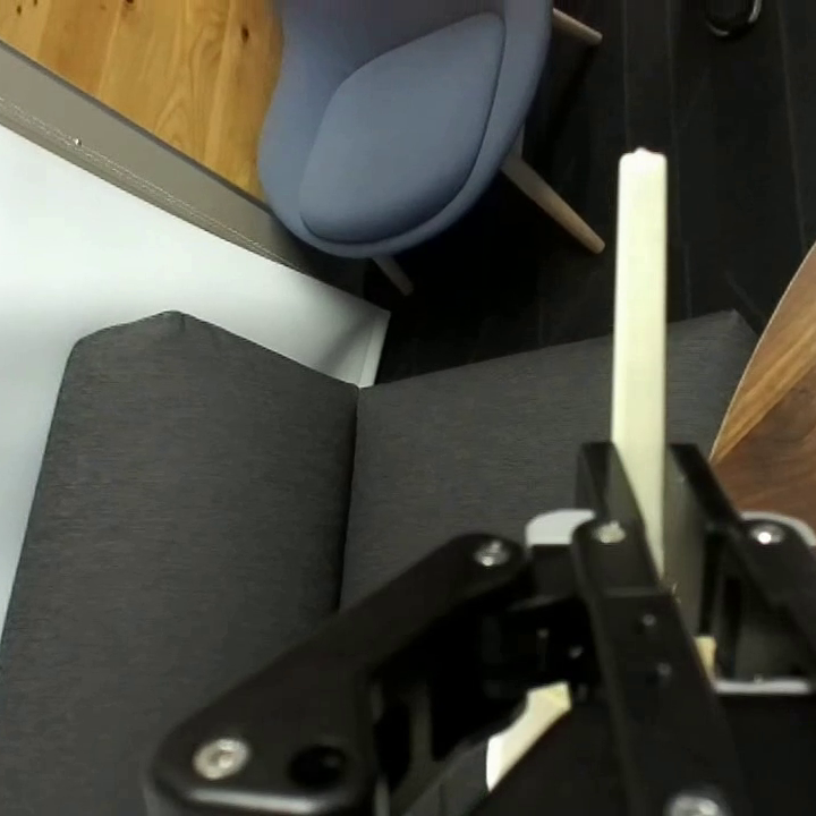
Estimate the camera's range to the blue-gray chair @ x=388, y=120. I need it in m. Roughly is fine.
That's 1.53 metres.
